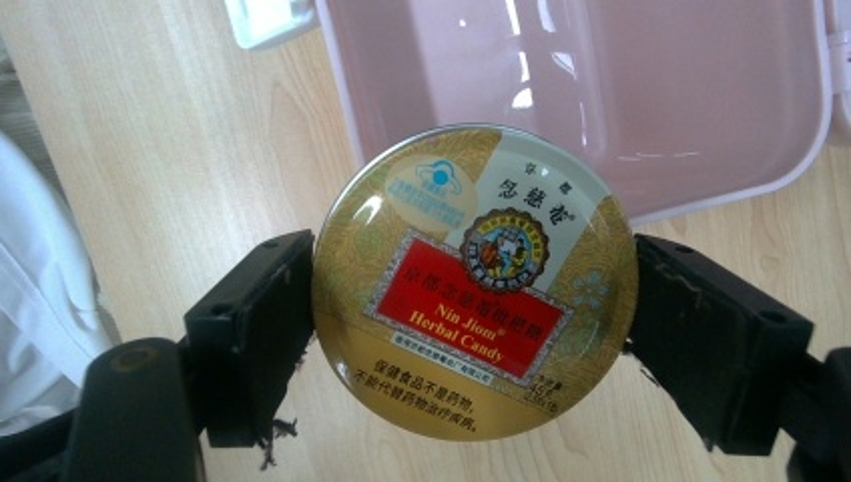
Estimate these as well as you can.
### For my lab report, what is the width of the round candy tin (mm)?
64 mm.

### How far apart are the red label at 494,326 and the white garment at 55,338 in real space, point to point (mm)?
333 mm.

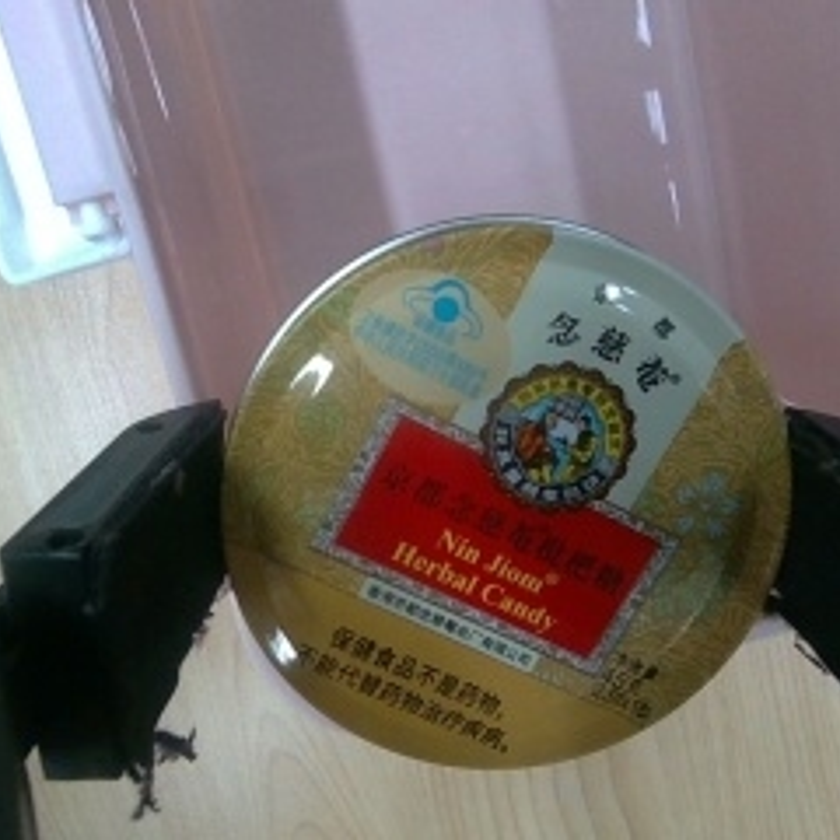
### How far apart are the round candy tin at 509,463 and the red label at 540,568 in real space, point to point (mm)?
13 mm.

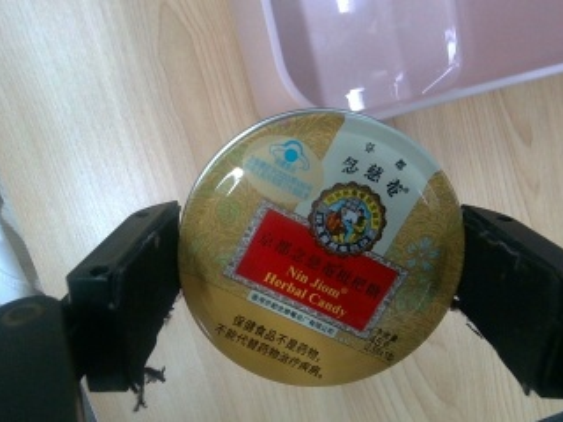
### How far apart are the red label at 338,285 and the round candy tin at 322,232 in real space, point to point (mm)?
13 mm.

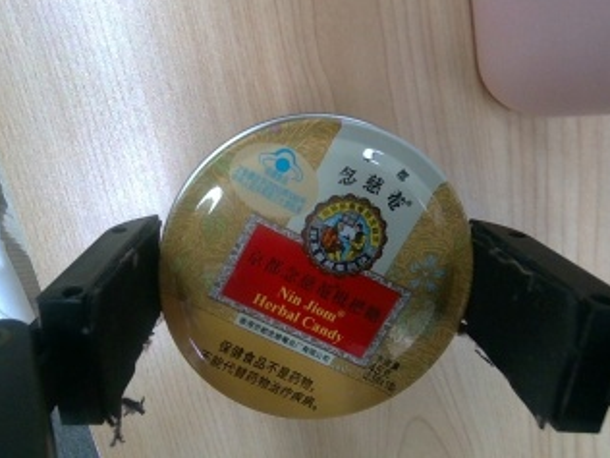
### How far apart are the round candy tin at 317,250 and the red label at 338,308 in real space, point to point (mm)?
13 mm.

